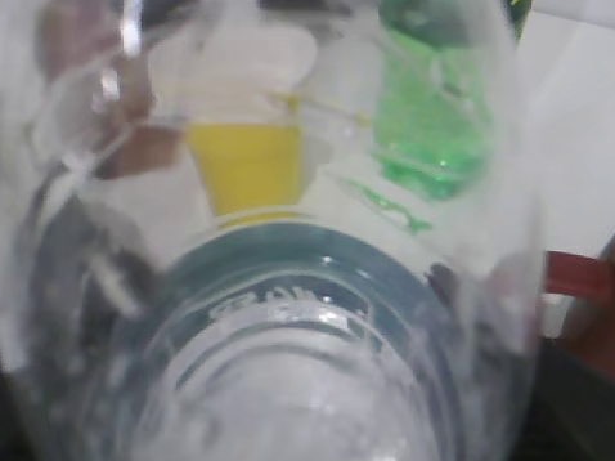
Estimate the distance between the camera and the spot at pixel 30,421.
About 7.4 cm
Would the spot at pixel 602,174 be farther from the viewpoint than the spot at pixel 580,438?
Yes
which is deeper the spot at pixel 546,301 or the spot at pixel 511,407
The spot at pixel 546,301
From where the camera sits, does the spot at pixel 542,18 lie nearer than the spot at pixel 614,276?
No
